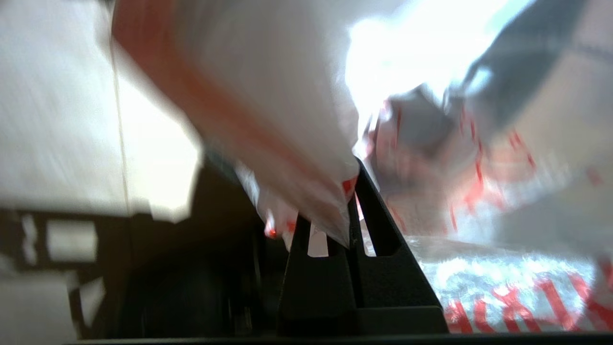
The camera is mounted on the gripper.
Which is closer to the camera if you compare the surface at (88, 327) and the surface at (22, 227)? The surface at (22, 227) is closer to the camera.
